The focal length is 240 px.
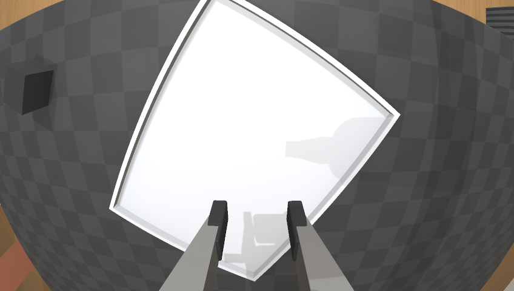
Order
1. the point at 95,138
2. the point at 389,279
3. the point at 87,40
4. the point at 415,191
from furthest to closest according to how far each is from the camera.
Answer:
the point at 389,279 > the point at 415,191 > the point at 95,138 > the point at 87,40

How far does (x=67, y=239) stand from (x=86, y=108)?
0.22m

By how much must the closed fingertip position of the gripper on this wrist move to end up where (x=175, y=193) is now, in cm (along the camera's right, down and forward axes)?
(-7.9, 1.3, 10.0)

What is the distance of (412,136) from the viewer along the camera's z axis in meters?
0.20

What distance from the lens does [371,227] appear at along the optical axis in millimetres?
240

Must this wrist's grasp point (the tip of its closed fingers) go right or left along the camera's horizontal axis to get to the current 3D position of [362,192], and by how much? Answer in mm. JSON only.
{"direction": "right", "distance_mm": 106}

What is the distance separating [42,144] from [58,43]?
0.12 m

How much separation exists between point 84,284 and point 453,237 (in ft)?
2.04

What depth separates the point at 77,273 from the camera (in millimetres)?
292

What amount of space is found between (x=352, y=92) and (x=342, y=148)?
50mm

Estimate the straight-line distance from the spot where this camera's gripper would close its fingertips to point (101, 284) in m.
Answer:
0.38

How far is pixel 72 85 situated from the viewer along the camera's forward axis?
18.4 centimetres

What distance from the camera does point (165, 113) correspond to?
0.19 meters

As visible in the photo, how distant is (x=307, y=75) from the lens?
7.12 inches

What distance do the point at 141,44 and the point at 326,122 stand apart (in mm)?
171

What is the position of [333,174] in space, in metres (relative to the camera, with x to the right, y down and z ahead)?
(0.070, 0.027, 0.212)

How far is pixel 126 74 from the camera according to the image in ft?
0.60

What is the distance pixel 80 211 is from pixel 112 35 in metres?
0.22

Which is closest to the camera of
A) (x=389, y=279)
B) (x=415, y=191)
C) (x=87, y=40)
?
(x=87, y=40)

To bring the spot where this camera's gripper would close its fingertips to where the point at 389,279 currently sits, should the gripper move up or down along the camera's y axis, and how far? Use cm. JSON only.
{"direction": "down", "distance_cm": 16.8}

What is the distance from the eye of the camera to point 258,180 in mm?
214

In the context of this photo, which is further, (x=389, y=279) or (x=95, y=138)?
(x=389, y=279)

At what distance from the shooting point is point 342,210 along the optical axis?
230 millimetres

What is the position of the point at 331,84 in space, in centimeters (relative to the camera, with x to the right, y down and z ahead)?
(6.0, -4.9, 18.3)

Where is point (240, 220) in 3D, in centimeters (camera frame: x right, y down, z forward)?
(-1.7, 7.5, 23.1)

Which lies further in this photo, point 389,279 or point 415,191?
point 389,279
